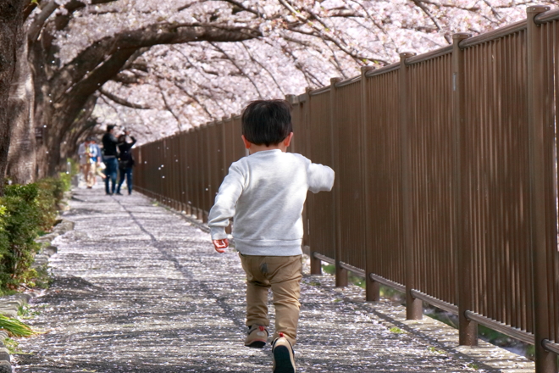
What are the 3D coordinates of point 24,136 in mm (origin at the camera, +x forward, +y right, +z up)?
(30723, -3894, 771)

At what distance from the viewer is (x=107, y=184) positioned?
2883 inches

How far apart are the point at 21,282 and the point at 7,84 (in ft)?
5.97

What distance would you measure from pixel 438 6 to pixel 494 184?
61.8ft

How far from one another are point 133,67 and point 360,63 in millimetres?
35733

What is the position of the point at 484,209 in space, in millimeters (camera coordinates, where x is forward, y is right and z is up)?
(11805, 1204, -137)

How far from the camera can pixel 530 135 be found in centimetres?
1017

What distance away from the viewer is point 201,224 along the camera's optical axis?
39.0 m

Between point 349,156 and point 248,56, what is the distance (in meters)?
38.6

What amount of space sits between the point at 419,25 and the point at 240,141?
6477 millimetres

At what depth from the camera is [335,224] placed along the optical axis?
1887 cm

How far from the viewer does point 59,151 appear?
201 feet

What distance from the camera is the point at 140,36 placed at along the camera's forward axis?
138 feet

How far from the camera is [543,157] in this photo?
10.0 metres

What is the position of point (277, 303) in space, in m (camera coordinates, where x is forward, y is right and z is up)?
(11.04, -0.01, -0.64)

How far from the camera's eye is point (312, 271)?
21.5m

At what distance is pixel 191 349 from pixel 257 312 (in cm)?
120

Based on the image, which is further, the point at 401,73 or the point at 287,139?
the point at 401,73

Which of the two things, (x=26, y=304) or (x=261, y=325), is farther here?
(x=26, y=304)

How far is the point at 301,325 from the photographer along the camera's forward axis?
1445 centimetres

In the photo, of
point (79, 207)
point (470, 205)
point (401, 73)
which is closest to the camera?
point (470, 205)

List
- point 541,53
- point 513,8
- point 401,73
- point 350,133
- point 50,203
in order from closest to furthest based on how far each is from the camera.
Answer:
point 541,53
point 401,73
point 350,133
point 513,8
point 50,203

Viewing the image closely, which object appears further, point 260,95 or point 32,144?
point 260,95
